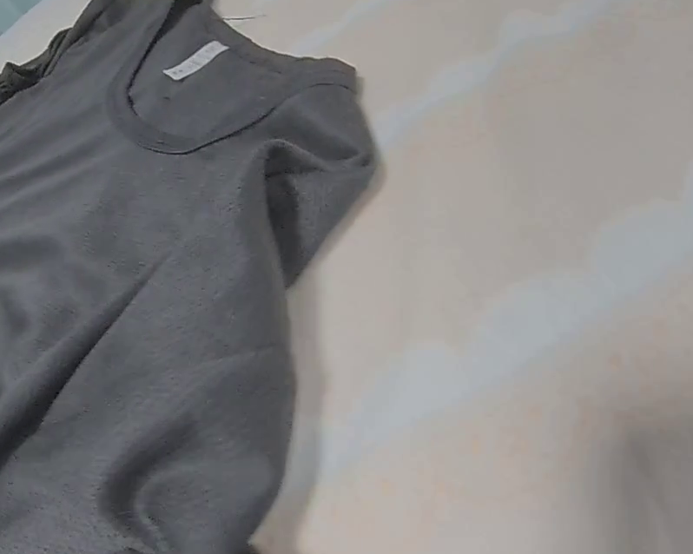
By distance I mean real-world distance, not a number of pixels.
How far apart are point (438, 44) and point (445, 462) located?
0.14 meters

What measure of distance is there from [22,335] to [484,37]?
0.22 meters

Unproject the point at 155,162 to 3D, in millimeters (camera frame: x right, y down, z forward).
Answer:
(-79, -51, 179)

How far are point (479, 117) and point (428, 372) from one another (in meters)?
0.07

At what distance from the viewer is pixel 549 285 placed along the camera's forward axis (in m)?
0.10

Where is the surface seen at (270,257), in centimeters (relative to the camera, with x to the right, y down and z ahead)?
(-2.2, -0.6, 13.3)

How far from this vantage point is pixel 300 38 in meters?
0.19

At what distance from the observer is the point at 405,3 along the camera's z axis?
181 millimetres

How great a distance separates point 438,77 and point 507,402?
10.4cm

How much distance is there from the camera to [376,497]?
8.1 cm

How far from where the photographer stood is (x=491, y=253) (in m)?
0.10

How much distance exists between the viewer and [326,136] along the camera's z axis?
152 millimetres

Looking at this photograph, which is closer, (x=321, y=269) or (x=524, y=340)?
(x=524, y=340)

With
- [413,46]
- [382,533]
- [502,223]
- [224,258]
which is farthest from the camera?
[413,46]

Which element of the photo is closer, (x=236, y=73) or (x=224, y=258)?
(x=224, y=258)

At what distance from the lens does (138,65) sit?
235 mm

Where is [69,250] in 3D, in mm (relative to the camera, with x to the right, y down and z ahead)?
(-120, -14, 173)

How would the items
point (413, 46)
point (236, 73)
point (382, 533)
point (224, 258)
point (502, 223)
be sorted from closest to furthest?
point (382, 533), point (502, 223), point (224, 258), point (413, 46), point (236, 73)

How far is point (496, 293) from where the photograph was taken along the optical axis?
98mm

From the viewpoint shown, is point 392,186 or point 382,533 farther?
point 392,186

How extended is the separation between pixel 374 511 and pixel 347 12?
0.20 meters

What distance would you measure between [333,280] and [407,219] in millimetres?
24

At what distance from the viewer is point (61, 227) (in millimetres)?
180
